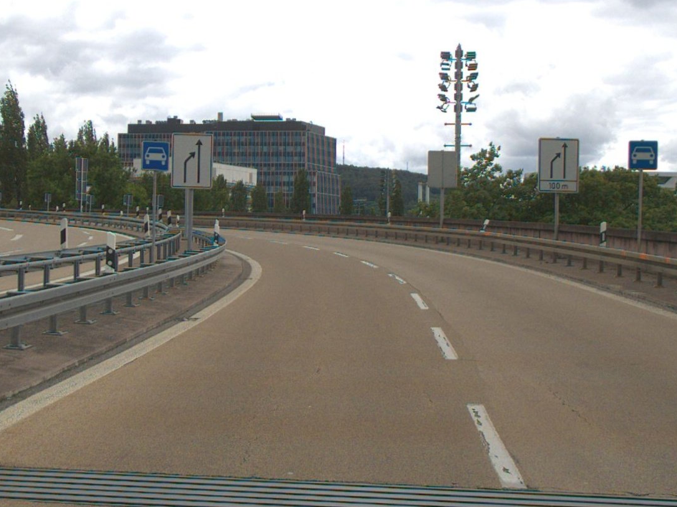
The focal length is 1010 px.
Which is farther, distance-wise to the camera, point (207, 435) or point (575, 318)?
point (575, 318)

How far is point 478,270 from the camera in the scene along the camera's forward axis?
28.4m

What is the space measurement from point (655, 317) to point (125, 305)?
8.71 metres

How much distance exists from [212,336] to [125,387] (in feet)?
14.0

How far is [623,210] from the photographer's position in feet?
228

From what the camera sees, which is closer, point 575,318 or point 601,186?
point 575,318

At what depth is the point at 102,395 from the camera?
898 centimetres

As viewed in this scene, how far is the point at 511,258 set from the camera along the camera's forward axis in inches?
1285

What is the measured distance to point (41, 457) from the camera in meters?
6.59

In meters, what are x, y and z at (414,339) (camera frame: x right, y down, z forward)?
(1.01, 1.11, 13.70)

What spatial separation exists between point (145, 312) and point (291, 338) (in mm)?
3488

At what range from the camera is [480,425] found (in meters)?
8.15

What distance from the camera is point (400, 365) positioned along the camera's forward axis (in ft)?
37.5

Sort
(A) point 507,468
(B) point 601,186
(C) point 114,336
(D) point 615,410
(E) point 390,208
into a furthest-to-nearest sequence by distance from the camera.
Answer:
(B) point 601,186 > (E) point 390,208 > (C) point 114,336 > (D) point 615,410 > (A) point 507,468

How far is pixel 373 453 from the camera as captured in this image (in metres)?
7.18

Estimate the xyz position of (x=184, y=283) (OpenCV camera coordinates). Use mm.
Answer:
(-3356, 626, 21750)

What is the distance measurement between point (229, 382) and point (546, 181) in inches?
911

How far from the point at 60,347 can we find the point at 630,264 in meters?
14.3

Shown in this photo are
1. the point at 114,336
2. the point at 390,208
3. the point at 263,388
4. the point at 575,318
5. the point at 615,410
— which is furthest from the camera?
the point at 390,208

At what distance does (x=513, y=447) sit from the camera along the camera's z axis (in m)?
7.43

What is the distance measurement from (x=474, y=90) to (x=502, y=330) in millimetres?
63652

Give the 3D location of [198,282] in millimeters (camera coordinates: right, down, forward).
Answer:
(-3243, 635, 23158)

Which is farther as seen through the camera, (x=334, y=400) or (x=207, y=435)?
(x=334, y=400)
